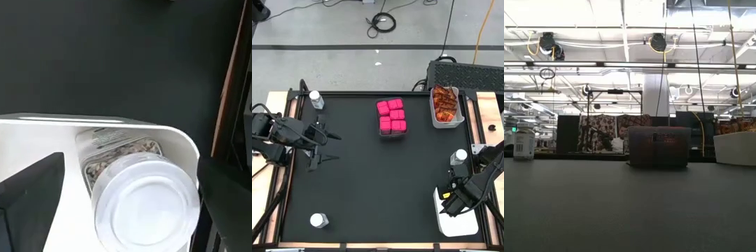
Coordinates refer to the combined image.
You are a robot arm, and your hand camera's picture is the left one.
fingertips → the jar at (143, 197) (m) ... 0.02
